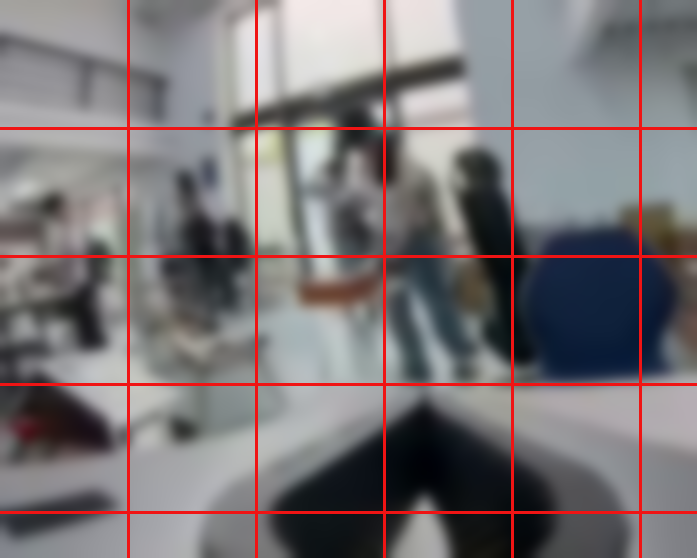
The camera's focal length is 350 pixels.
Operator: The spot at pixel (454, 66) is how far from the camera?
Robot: 11.0 feet
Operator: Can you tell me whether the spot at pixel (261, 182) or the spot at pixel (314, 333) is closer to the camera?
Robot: the spot at pixel (314, 333)
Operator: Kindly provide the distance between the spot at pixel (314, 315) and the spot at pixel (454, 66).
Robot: 10.4 feet
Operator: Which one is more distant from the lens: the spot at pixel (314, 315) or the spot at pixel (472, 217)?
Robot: the spot at pixel (314, 315)
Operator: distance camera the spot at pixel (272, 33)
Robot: 13.9 feet
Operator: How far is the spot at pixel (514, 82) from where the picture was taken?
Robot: 9.6 feet
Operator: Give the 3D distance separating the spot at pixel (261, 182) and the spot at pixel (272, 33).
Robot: 6.9 feet
